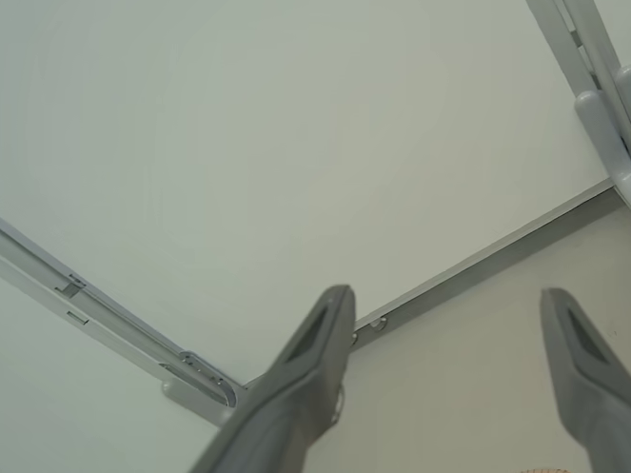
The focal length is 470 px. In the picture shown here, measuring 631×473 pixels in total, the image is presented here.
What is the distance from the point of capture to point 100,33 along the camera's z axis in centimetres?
77.0

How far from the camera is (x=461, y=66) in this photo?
677 mm

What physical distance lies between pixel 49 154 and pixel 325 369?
932 mm

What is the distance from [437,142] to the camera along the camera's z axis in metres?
0.74

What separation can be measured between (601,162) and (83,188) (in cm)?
88.8

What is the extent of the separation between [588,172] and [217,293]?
2.442 ft

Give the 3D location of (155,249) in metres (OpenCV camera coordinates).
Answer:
(-0.293, 0.028, 0.972)

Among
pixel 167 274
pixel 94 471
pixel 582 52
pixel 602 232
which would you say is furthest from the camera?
pixel 167 274

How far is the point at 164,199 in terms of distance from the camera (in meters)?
0.91

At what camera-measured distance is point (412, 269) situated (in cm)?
88.5

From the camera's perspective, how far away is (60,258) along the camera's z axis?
1.02m

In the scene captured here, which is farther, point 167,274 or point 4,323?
point 167,274

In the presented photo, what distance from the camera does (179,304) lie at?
103.8 centimetres

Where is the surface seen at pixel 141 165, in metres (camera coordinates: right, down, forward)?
(-0.284, -0.117, 0.876)

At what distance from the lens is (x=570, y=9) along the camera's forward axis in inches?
23.65

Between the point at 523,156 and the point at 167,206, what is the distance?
62.7 cm

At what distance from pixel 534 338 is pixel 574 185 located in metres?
0.27

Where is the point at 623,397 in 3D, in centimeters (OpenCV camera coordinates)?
(5.1, 2.7, 6.7)

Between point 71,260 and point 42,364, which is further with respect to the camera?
point 71,260

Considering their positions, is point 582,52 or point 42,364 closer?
point 582,52

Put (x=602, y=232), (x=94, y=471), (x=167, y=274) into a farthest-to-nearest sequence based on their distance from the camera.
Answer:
(x=167, y=274)
(x=94, y=471)
(x=602, y=232)

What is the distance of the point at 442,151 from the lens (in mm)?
750

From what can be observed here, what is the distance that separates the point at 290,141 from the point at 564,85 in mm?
441
